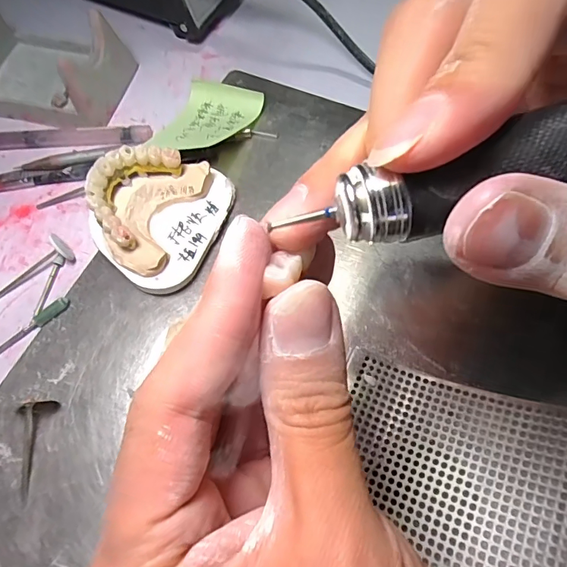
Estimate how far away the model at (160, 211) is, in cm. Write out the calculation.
Edges: (86, 196), (235, 195)
Actual size ≈ 7.9 cm
Apparent size = √((235 - 86)² + (196 - 195)²) = 149 px
Focal length ≈ 440 px
Distance = focal length · actual size / apparent size = 440 · 7.9 / 149 = 23.3 cm
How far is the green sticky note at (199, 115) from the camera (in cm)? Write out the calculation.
Edges: (149, 142), (263, 93)
Actual size ≈ 7.7 cm
Apparent size = √((263 - 149)² + (142 - 93)²) = 124 px
Distance = focal length · actual size / apparent size = 440 · 7.7 / 124 = 27.3 cm
